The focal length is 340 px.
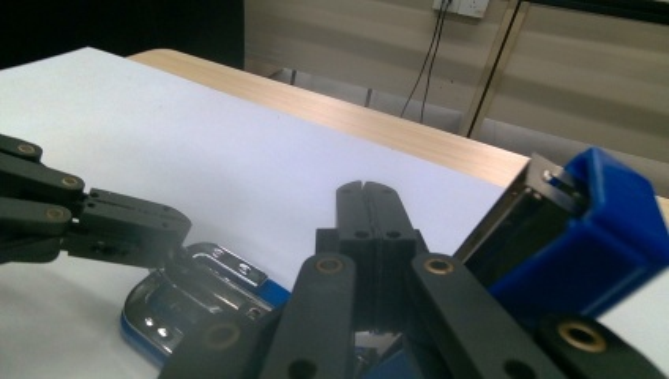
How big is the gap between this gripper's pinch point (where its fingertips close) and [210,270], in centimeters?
8.0

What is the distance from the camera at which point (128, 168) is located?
24.6cm

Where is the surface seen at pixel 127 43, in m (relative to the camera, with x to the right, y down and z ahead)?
(-0.482, -0.343, 0.794)

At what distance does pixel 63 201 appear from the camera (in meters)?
0.130

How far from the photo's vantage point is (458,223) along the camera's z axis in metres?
0.230

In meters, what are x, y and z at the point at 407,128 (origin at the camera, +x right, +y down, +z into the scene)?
(0.080, -0.066, 0.368)

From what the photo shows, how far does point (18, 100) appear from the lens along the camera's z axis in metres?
0.305

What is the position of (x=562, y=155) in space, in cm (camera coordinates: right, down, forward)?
(87.2, -13.1, 129.2)

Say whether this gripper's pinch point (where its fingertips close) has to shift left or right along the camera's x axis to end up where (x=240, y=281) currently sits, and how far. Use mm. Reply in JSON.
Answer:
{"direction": "left", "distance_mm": 53}

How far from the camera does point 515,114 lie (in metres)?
1.278

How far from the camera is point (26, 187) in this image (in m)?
0.124

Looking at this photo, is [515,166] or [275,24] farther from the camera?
[275,24]

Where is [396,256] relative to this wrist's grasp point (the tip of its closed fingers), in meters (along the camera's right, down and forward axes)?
(0.005, 0.006, -0.037)

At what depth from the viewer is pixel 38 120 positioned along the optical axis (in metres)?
0.282

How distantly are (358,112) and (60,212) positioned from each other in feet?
1.026

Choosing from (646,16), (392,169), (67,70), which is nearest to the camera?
(392,169)

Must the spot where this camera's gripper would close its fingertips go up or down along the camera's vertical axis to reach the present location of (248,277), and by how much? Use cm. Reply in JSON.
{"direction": "down", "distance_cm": 3.3}

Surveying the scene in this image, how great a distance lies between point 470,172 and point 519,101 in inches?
44.48

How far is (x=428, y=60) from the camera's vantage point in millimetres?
1275

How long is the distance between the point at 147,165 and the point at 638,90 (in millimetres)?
1427

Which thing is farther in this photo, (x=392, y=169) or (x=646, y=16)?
(x=646, y=16)

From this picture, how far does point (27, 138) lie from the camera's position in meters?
0.263

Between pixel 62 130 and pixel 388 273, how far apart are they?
313 mm

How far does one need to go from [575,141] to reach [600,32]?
37.2 centimetres

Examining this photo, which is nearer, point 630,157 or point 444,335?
point 444,335

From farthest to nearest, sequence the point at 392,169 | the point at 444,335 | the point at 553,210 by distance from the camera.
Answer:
the point at 392,169
the point at 553,210
the point at 444,335

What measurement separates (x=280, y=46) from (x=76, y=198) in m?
1.481
